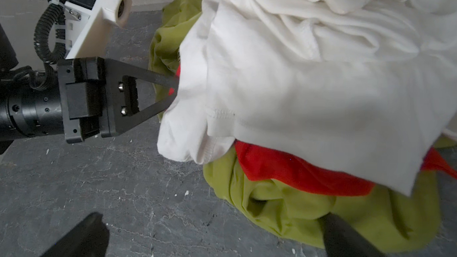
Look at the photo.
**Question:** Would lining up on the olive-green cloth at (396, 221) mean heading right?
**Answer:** yep

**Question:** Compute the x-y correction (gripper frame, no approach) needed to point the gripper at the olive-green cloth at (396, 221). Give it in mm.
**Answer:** 136 mm to the right; 63 mm down

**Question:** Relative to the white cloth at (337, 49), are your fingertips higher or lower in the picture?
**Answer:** lower

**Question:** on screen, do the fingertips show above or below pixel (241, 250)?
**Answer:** above

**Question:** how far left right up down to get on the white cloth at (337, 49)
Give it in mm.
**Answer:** 78 mm to the right; 50 mm up

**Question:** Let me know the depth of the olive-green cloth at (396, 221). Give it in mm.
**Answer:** approx. 163 mm

